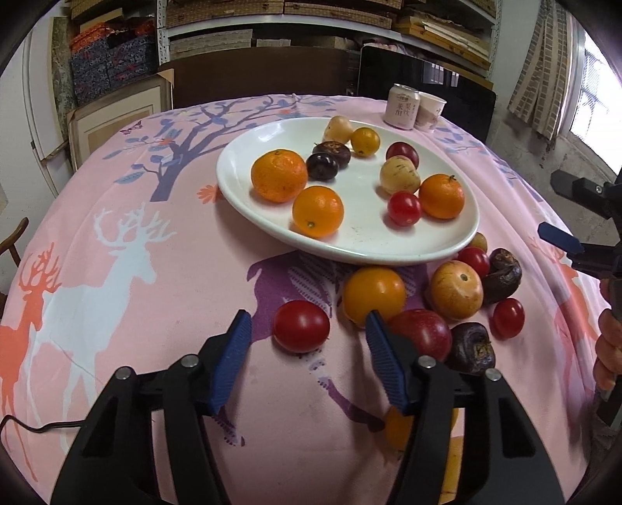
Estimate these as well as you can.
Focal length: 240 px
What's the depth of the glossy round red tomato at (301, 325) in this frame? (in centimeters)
approx. 11.8cm
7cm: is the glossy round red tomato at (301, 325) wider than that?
no
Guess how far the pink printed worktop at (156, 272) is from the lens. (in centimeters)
approx. 15.5cm
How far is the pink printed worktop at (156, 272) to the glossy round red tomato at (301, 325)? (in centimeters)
approx. 12.0cm
